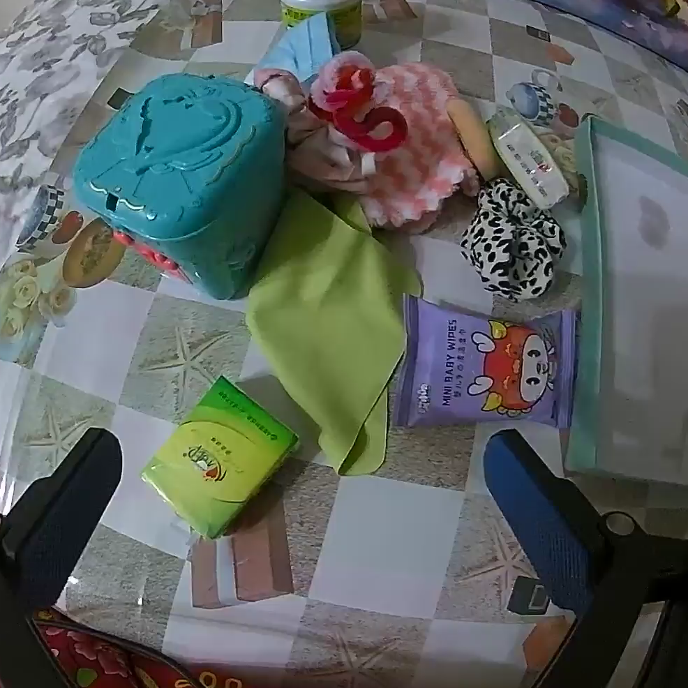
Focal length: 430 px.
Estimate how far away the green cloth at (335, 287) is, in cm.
21.4
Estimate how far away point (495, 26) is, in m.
0.309
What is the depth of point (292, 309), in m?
0.222
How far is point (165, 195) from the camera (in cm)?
15.4
